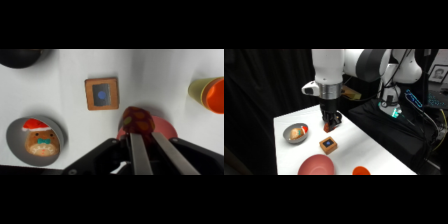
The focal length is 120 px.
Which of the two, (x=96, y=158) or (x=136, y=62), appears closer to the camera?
(x=96, y=158)

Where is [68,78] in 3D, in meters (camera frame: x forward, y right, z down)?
(0.368, -0.134, -0.107)

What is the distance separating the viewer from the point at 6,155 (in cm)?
47.8

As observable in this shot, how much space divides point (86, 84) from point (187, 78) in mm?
285

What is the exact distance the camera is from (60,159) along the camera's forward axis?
463 mm

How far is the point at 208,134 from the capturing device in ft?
1.28

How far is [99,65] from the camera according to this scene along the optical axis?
1.148 feet

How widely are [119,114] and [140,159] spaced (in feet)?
1.02

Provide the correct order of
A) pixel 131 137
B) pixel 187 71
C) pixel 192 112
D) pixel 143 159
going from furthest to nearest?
pixel 192 112 → pixel 187 71 → pixel 131 137 → pixel 143 159

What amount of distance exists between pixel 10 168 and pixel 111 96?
83.2 cm

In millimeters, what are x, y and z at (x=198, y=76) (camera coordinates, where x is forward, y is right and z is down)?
(341, 242, -105)

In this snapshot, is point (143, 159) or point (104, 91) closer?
point (143, 159)

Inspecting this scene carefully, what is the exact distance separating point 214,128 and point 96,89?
38.8 centimetres

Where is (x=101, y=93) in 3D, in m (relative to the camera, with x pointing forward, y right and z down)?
(0.335, -0.030, -0.056)

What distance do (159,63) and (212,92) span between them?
164 mm

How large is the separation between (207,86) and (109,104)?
23.3cm

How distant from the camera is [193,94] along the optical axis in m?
0.32

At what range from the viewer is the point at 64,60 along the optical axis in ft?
1.16

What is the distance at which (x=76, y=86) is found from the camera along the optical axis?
1.224ft

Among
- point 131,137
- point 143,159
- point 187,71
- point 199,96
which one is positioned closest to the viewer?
point 143,159

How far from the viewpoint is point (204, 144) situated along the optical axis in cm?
40.3

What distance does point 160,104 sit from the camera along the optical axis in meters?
0.37

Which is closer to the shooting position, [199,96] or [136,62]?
[199,96]
